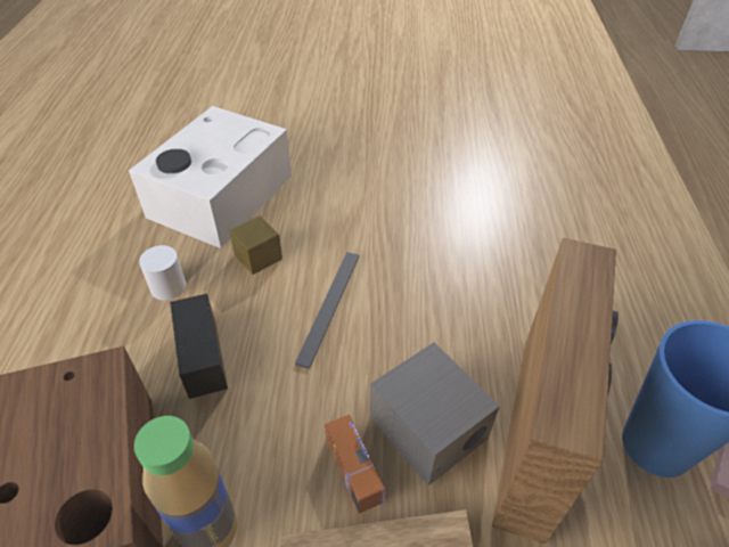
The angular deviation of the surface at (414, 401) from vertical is 90 degrees.
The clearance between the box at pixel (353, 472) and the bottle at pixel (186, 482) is 0.083 metres.
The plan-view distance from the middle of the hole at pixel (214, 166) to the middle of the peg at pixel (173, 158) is 0.043 metres.
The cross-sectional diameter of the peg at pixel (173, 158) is 0.036 metres.
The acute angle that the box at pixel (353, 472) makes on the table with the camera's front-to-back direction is 25 degrees.
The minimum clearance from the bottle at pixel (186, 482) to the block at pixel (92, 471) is 0.011 metres.
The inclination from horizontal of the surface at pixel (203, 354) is 0 degrees.
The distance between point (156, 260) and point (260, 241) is 0.099 metres.
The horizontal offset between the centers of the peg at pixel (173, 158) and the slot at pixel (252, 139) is 0.088 metres.
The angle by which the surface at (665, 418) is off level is 84 degrees.
